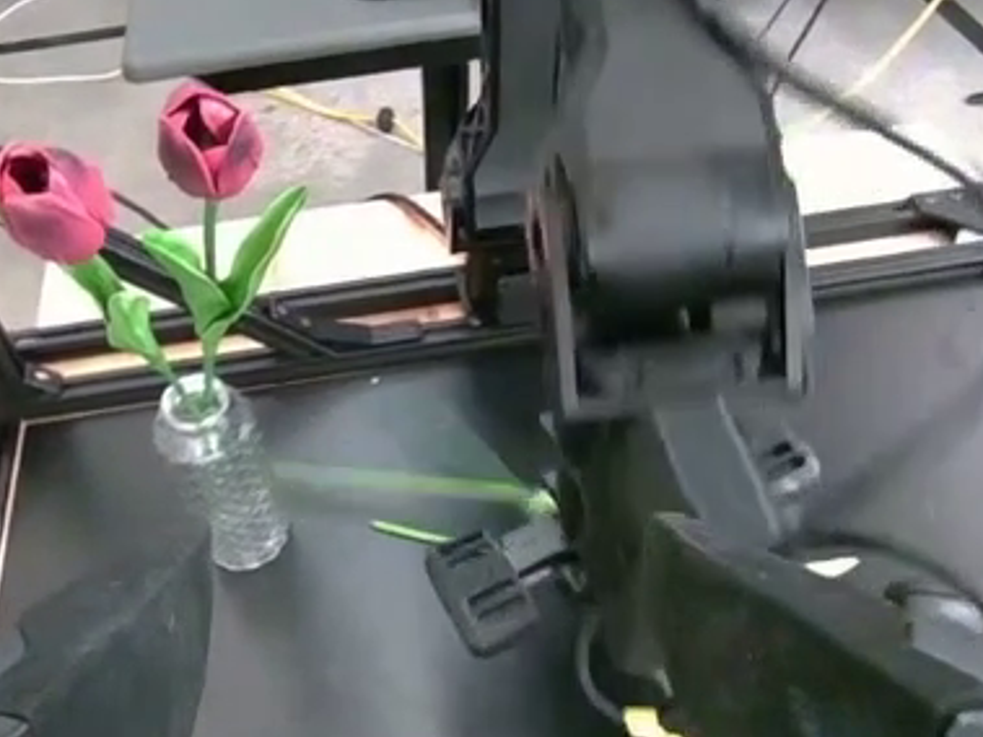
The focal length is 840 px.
Counting pixel rows from the top of the image, which of the flower at (211, 144) or the vase has the higher row index?
Answer: The vase.
Where would the flower at (211, 144) land, bottom or top, once the image is given a quarter-turn clockwise?
Answer: Top.
Suppose the picture were reflected as in a mirror. Where would the flower at (211, 144) sit relative to the gripper, left or right?
Answer: Right.
To bring the camera into contact with one of the vase or the flower at (211, 144), which needs less travel?
Answer: The flower.
Of two statements, 'the vase is left of the centre' and 'the vase is right of the centre', which is true, the second or the first?
Answer: The first.
